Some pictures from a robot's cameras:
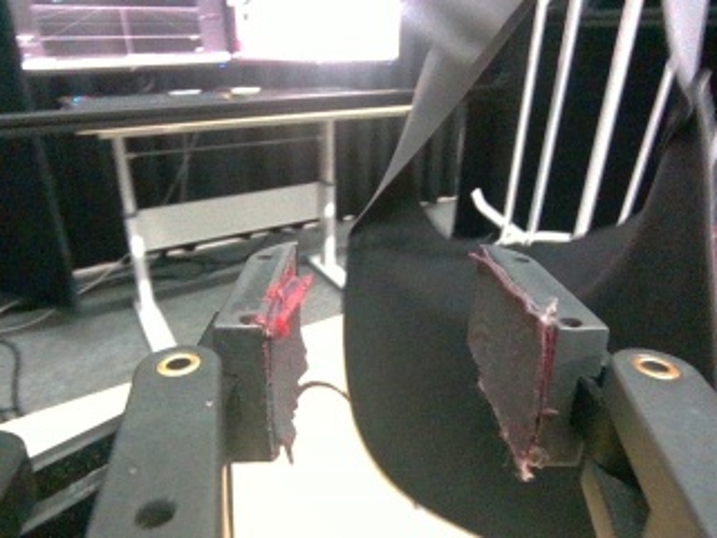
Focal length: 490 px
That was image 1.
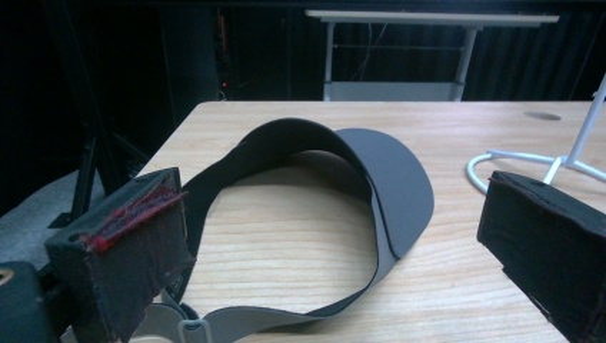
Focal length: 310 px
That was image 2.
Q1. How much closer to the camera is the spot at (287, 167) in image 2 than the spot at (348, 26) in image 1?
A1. 4.6 ft.

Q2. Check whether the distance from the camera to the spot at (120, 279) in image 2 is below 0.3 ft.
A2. Yes.

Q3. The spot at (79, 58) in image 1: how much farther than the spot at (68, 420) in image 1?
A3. Around 2.9 ft.

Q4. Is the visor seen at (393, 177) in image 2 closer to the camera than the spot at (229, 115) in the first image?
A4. Yes.

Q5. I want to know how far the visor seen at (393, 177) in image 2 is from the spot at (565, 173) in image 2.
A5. Around 0.7 ft.

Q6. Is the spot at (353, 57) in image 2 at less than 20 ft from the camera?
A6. Yes.

